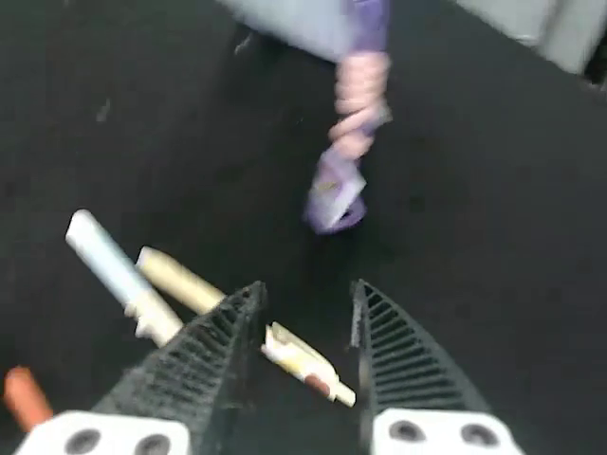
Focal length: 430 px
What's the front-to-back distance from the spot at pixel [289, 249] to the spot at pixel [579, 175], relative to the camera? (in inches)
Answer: Roughly 1.7 inches.
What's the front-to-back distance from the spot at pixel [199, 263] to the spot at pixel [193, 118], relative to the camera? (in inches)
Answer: Roughly 1.6 inches.
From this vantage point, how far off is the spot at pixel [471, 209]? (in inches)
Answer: Roughly 11.5 inches.
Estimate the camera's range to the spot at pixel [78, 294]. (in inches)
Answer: Roughly 9.7 inches.
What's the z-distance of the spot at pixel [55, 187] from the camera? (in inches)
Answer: Roughly 10.6 inches.
